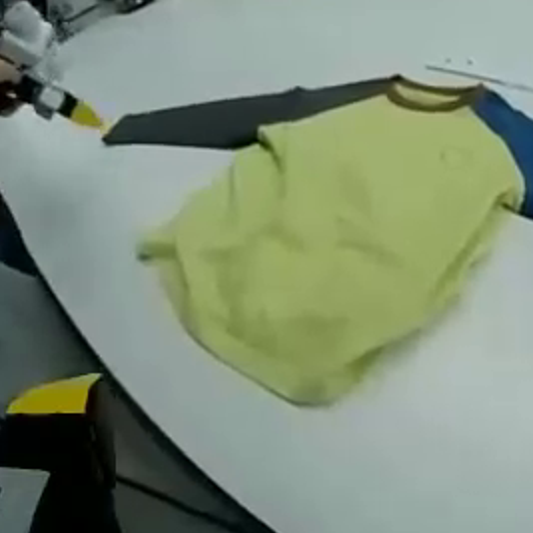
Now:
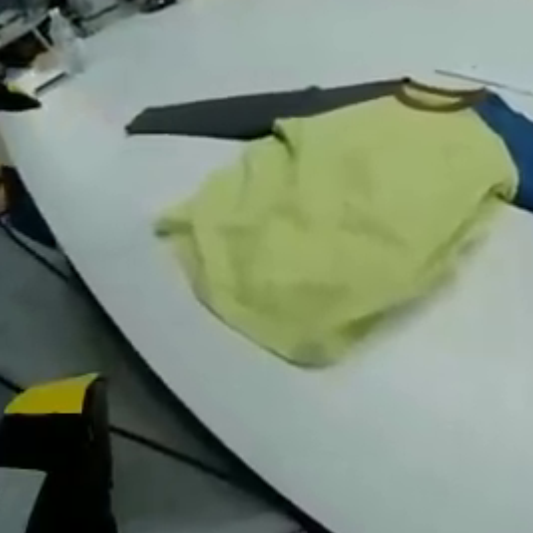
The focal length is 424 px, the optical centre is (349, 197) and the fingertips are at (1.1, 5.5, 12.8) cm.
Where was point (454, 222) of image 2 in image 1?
[460, 238]
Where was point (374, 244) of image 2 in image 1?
[373, 265]
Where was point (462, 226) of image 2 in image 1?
[469, 242]
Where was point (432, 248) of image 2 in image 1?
[440, 270]
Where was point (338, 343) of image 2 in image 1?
[340, 380]
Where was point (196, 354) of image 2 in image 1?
[188, 392]
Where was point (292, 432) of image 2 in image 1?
[295, 476]
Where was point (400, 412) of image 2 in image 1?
[409, 451]
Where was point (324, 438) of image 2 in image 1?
[329, 482]
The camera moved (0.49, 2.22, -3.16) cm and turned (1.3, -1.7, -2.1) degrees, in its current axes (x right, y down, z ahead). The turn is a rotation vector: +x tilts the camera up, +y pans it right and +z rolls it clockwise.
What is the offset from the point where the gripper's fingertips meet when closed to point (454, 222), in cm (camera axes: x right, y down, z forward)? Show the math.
In image 1: (460, 238)
Lens distortion: small
With the camera's turn undone = (460, 238) rotated by (-1.3, 1.7, 2.1) degrees = (472, 252)
Shift in y = 252 − 222 = 30 px
Pixels from centre = 252 − 197 = 55 px
Depth = (focal length × move down − pixels from centre × move ahead) / shift = (424 × 2.22 − 55 × (-3.16)) / 30 = (941.28 − (-173.8)) / 30 = 1115.08 / 30 = 37.2 cm
Right of the camera ≈ 9.5 cm
Down from the camera ≈ 2.3 cm
From the fingertips = (right, down, depth) − fingertips = (9.5, 2.3, 37.2) − (1.1, 5.5, 12.8) = (8.4, -3.2, 24.4) cm
Would closing now pinch that exact spot? no
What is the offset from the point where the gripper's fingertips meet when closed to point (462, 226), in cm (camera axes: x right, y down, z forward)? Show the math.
In image 1: (469, 242)
Lens distortion: small
With the camera's turn undone = (469, 242) rotated by (-1.3, 1.7, 2.1) degrees = (481, 257)
Shift in y = 257 − 226 = 31 px
Pixels from centre = 257 − 197 = 60 px
Depth = (focal length × move down − pixels from centre × move ahead) / shift = (424 × 2.22 − 60 × (-3.16)) / 31 = (941.28 − (-189.6)) / 31 = 1130.88 / 31 = 36.5 cm
Right of the camera ≈ 10.0 cm
Down from the camera ≈ 2.6 cm
From the fingertips = (right, down, depth) − fingertips = (10.0, 2.6, 36.5) − (1.1, 5.5, 12.8) = (8.9, -2.9, 23.7) cm
Would closing now pinch that exact spot? no
